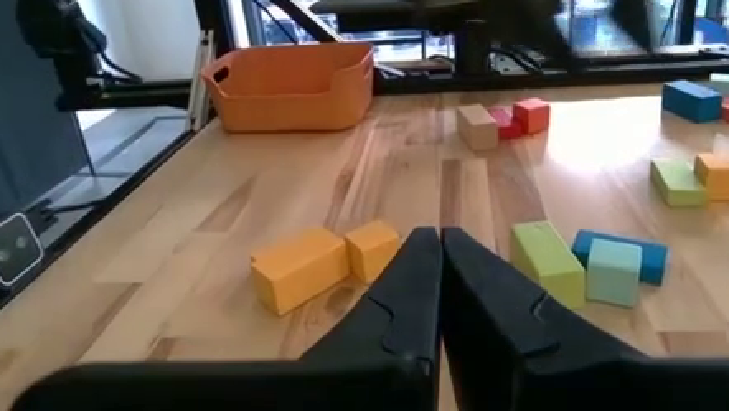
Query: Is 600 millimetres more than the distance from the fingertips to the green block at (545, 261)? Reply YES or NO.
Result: YES
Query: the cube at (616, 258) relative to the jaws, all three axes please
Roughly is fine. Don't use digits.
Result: One hundred twenty-eight millimetres right, one hundred twenty millimetres down and one hundred ninety-five millimetres forward
